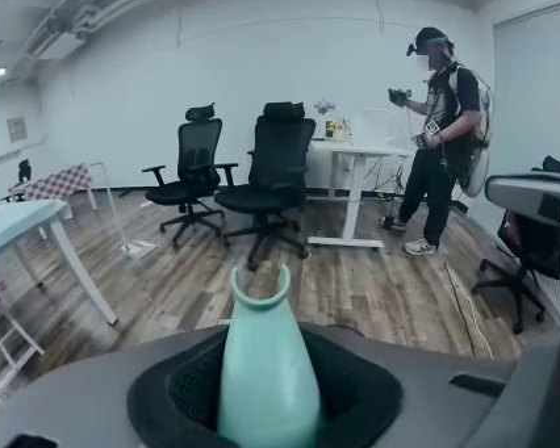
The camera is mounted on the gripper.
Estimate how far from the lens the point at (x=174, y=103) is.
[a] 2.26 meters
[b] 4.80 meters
[a] 2.26 meters
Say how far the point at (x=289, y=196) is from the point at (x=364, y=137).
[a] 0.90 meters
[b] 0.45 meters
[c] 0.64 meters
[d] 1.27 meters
[c] 0.64 meters
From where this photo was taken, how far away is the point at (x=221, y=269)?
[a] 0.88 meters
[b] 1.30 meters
[b] 1.30 meters
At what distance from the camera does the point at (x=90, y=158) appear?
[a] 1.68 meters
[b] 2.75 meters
[b] 2.75 meters
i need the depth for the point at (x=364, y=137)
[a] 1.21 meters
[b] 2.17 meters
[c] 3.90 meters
[a] 1.21 meters
